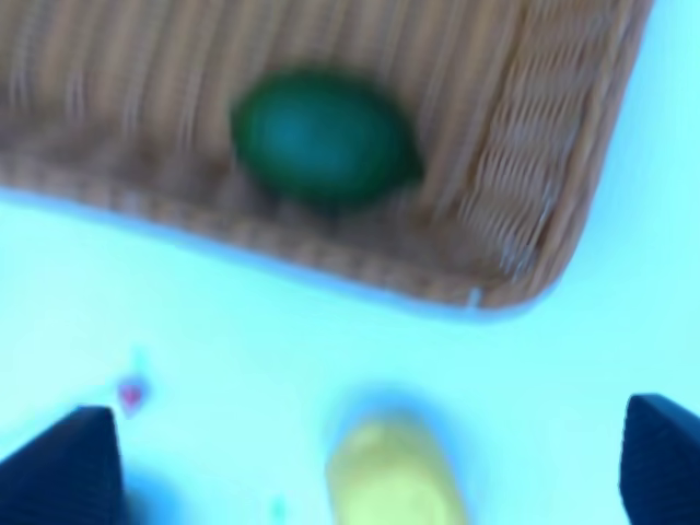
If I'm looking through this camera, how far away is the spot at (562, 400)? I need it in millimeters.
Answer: Approx. 351mm.
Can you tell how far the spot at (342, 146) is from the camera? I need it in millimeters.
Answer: Approx. 259mm.
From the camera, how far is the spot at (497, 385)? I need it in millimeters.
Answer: Approx. 345mm.
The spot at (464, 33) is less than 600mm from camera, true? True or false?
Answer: True.
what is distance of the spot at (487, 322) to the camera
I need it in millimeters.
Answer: Approx. 339mm.
